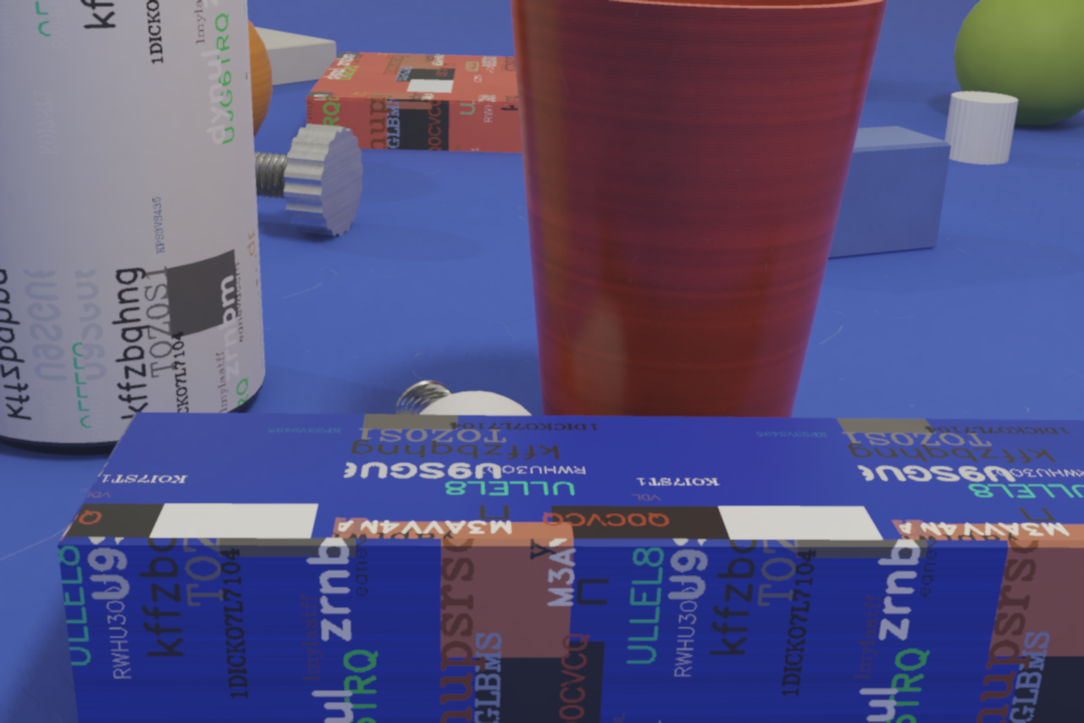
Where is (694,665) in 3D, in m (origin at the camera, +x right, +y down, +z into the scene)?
(0.023, 0.047, 0.200)

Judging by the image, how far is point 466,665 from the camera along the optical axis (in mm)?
198

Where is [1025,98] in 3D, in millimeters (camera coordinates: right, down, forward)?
(248, -135, 670)

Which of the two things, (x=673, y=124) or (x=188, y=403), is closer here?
(x=673, y=124)

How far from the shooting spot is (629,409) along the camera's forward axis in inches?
10.42

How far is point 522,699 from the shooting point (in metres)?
0.201

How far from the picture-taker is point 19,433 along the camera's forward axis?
0.291 m

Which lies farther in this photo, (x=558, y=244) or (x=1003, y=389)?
(x=1003, y=389)

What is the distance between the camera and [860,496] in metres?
0.207

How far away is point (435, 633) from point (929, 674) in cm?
7.7

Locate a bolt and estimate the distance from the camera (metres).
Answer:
(315,179), 0.442 metres

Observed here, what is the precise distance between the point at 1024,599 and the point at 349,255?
29.1 cm

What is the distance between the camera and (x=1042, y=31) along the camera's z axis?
656 mm

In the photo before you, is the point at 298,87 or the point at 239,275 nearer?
the point at 239,275

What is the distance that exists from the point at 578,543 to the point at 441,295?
224mm

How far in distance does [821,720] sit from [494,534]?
61 mm

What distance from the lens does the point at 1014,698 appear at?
205mm

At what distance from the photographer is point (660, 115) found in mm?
236
